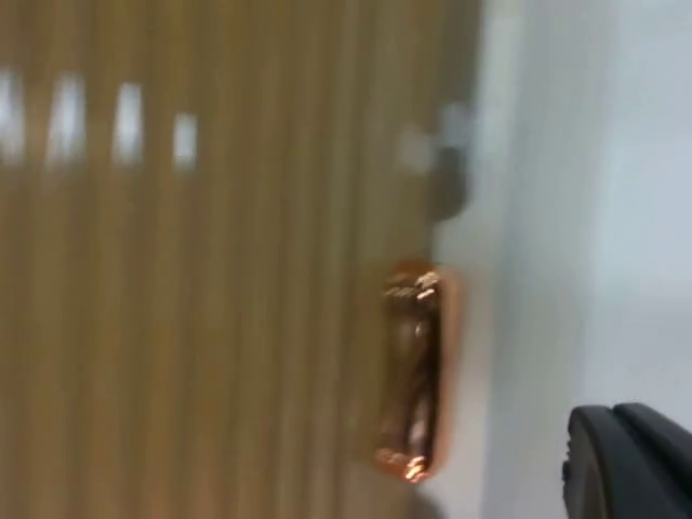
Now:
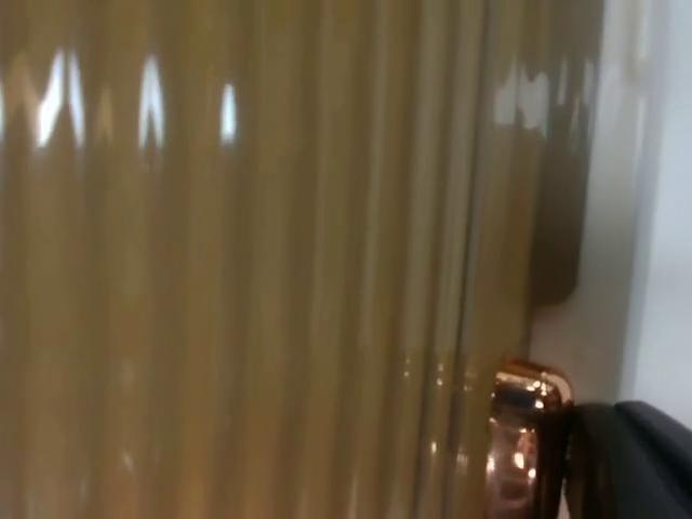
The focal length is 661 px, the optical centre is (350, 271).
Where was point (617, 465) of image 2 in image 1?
on the gripper
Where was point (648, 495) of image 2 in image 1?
on the gripper
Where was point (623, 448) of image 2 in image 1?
on the gripper
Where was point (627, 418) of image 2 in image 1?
on the gripper
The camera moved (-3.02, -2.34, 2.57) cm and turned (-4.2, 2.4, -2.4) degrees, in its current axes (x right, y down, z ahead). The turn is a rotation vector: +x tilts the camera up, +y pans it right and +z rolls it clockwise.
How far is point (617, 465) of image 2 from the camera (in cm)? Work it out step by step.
Match in image 1: it moves with the camera, so can't triangulate
Depth ≈ 9.4 cm
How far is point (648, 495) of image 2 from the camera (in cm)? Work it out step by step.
Match in image 1: it moves with the camera, so can't triangulate
Depth ≈ 8.6 cm
